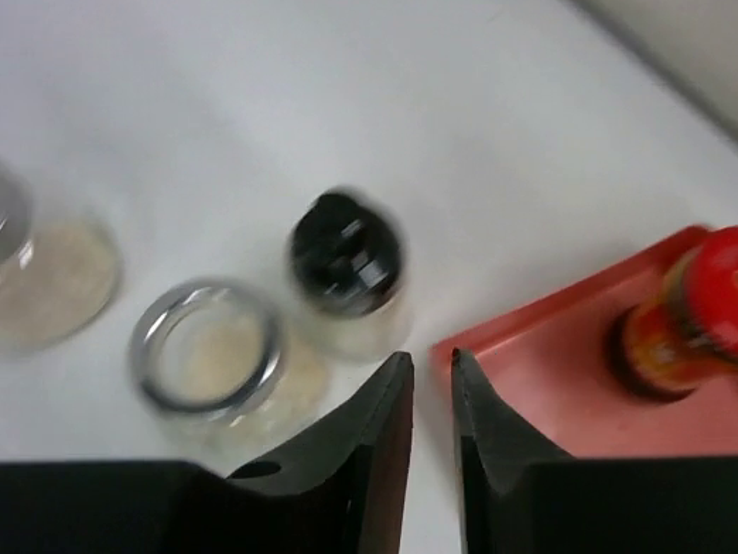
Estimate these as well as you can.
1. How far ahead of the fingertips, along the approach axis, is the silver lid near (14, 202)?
~13.4 cm.
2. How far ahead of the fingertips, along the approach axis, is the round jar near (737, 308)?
~7.1 cm.
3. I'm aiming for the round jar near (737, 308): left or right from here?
Right.
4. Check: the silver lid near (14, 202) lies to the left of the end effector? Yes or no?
Yes.
